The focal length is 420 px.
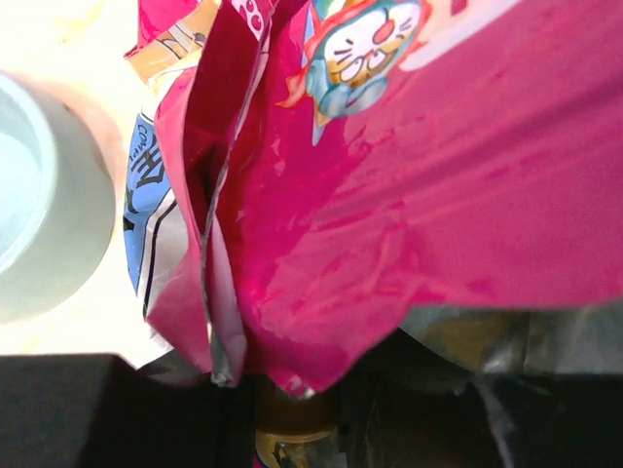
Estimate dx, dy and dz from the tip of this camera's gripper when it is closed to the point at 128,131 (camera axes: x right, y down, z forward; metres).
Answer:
(-0.116, -0.086, 0.122)

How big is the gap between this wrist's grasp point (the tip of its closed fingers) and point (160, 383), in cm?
10.8

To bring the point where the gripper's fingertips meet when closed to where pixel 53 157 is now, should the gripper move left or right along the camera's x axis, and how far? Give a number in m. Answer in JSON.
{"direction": "left", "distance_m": 0.129}

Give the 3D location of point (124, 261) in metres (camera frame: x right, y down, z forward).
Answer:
(-0.115, 0.017, 0.254)

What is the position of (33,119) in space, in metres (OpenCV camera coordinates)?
(-0.145, -0.060, 0.214)

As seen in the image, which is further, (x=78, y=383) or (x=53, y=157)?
(x=53, y=157)

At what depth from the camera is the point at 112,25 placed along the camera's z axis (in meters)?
0.285

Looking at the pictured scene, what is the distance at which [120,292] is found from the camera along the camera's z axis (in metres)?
0.250

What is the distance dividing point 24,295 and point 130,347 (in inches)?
2.48

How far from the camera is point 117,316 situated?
0.811ft

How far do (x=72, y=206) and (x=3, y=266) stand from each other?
0.044m

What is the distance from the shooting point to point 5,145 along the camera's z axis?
247mm

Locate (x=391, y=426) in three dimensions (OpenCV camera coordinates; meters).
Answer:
(0.011, 0.026, 0.057)

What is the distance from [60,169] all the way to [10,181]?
0.060 meters

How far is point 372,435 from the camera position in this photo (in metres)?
0.070

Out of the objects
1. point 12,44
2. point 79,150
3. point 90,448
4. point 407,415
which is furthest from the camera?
point 12,44

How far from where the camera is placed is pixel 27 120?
8.62 inches

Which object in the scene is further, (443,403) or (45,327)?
(45,327)

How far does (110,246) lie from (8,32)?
6.38 inches

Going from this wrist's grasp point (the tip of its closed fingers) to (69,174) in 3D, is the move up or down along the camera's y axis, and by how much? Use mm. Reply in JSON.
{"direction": "up", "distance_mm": 51}

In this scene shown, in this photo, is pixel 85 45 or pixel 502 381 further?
pixel 85 45

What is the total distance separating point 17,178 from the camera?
0.245 meters

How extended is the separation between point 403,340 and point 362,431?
0.89 inches

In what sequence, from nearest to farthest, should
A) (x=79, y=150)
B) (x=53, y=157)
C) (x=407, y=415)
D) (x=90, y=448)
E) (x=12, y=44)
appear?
(x=90, y=448) → (x=407, y=415) → (x=53, y=157) → (x=79, y=150) → (x=12, y=44)

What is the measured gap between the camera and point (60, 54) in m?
0.275

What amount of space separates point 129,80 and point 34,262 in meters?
0.139

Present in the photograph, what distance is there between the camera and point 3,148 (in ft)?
0.810
